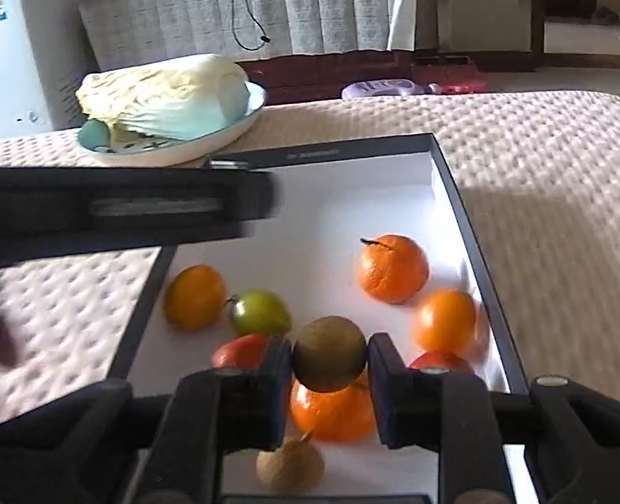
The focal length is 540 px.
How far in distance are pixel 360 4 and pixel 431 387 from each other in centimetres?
174.3

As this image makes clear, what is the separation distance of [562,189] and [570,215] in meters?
0.038

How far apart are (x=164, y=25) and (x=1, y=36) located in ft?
1.989

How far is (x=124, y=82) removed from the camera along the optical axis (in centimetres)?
51.4

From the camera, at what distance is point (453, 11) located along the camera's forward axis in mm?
1946

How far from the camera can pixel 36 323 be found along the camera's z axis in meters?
0.326

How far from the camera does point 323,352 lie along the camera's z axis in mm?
127

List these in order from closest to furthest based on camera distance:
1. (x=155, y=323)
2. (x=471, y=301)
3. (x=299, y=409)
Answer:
(x=299, y=409), (x=471, y=301), (x=155, y=323)

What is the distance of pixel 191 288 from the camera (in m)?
0.290

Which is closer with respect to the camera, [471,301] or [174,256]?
[471,301]

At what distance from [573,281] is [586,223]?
67 millimetres

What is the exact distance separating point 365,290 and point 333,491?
0.396 feet

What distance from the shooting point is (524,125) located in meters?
0.481

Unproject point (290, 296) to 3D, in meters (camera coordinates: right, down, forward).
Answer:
(-0.011, 0.026, 0.315)

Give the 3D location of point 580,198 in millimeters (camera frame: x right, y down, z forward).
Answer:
(201, -38, 365)

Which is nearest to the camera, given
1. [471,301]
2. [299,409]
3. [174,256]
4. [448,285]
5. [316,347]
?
[316,347]

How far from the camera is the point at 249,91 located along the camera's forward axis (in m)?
0.544

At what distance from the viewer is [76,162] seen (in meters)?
0.543

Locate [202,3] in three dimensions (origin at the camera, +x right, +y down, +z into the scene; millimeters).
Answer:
(-374, -842, 1681)

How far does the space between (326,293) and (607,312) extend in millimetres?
162

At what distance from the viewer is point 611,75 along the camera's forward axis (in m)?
2.019

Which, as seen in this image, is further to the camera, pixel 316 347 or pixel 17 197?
pixel 316 347

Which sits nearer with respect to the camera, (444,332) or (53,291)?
(444,332)
